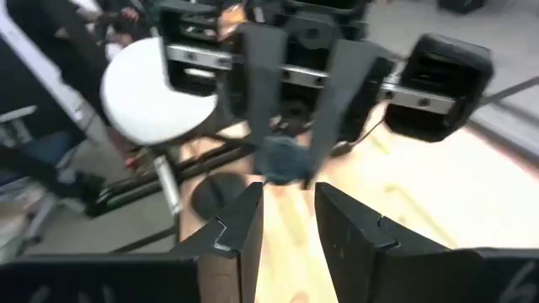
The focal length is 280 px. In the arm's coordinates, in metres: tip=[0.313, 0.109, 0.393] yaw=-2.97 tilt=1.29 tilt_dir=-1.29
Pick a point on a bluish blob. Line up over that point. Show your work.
Bluish blob: at (282, 160)
Where the gripper would land: (294, 196)
Offset right in the picture ≈ 0.000 m
Offset up in the picture ≈ 0.004 m
Picture right, in the arm's axes = (cos(yaw), sin(yaw)) = (cos(-2.97), sin(-2.97)) = (-0.985, -0.171)
Picture up, in the arm's axes = (-sin(yaw), cos(yaw)) = (0.171, -0.985)
Move = offset right × picture right + offset up × picture up = 0.000 × (-0.985, -0.171) + 0.004 × (0.171, -0.985) = (0.001, -0.004) m
Goal = tip + move = (0.313, 0.109) + (0.001, -0.004) = (0.314, 0.105) m
Distance to move = √(0.001² + (-0.004)²) = 0.004 m
Lined up already (within 0.02 m)? 0.004 < 0.02, so yes
